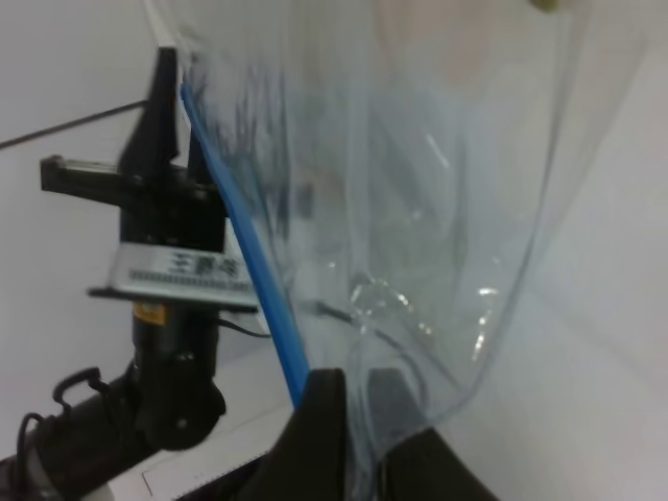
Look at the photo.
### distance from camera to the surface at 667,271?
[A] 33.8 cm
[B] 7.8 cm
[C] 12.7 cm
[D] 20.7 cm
D

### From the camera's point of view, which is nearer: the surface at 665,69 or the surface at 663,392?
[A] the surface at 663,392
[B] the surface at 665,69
B

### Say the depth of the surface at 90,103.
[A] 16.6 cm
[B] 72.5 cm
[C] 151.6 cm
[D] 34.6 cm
B

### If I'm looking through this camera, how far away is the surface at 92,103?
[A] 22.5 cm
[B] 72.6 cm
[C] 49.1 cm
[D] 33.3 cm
B

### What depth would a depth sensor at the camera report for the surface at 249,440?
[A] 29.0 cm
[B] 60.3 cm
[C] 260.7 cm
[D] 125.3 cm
D

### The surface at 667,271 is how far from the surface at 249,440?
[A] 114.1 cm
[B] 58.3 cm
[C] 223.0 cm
A

